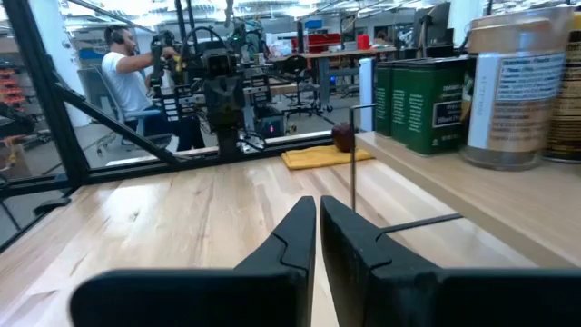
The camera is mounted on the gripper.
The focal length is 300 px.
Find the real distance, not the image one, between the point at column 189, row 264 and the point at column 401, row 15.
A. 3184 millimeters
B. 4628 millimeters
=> B. 4628 millimeters
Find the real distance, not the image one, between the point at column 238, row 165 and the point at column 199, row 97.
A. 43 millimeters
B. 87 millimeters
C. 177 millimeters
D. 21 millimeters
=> C. 177 millimeters
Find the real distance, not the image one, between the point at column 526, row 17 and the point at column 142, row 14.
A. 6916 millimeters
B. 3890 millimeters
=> B. 3890 millimeters
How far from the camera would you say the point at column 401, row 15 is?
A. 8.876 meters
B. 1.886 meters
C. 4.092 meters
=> C. 4.092 meters
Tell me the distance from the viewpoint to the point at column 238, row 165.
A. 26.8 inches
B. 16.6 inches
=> A. 26.8 inches
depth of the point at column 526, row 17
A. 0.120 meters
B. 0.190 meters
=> B. 0.190 meters
